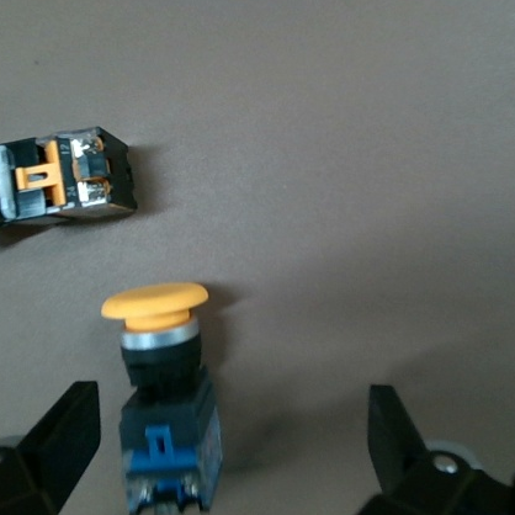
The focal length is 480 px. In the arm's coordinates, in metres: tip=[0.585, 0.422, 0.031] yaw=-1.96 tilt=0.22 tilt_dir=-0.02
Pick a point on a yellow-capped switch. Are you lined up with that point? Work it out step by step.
Yellow-capped switch: pixel (162, 389)
Going straight down, the gripper lands at: (251, 373)
Offset right in the picture ≈ -0.029 m
Offset up in the picture ≈ 0.001 m
Picture right, in the arm's axes = (cos(yaw), sin(yaw)) = (cos(-1.96), sin(-1.96)) = (-0.379, -0.925)
Picture up, in the arm's axes = (-sin(yaw), cos(yaw)) = (0.925, -0.379)
Move = offset right * picture right + offset up * picture up = -0.029 * (-0.379, -0.925) + 0.001 * (0.925, -0.379) = (0.012, 0.026) m
Target = tip + move = (0.585, 0.422) + (0.012, 0.026) = (0.597, 0.448) m
Distance to move = sqrt(0.012^2 + 0.026^2) = 0.029 m
Lined up (within 0.02 m)? 0.029 >= 0.02, so no
